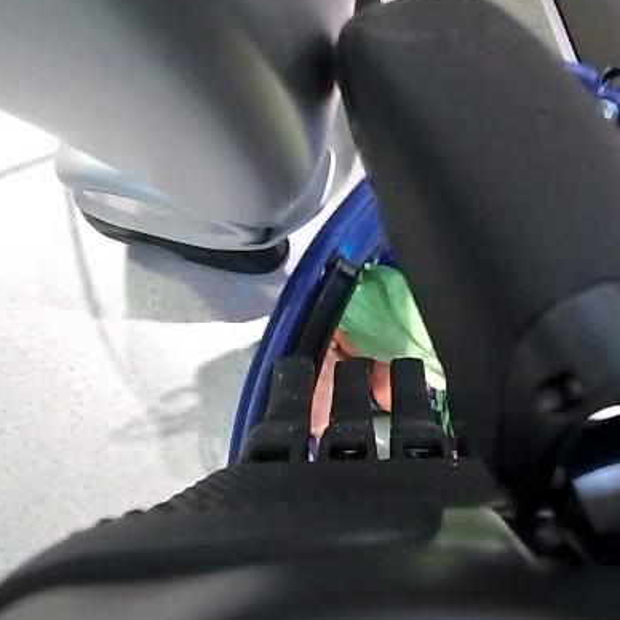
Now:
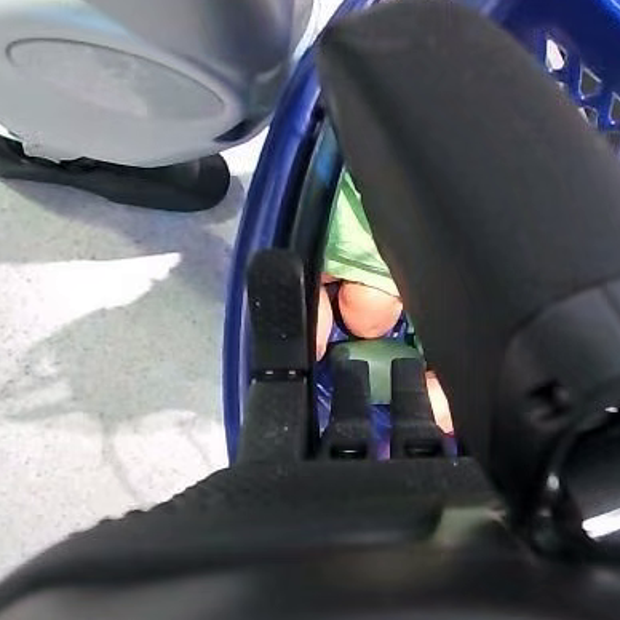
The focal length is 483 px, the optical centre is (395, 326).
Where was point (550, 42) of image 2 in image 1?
hidden
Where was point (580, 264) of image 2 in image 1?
on the gripper
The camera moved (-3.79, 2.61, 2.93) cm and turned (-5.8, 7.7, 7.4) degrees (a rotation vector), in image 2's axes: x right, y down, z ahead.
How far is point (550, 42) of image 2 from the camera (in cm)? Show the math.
Match in image 1: hidden, so can't triangulate
Depth by eye: about 26.1 cm
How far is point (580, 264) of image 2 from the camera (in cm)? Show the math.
Match in image 1: it moves with the camera, so can't triangulate
Depth by eye: about 5.4 cm
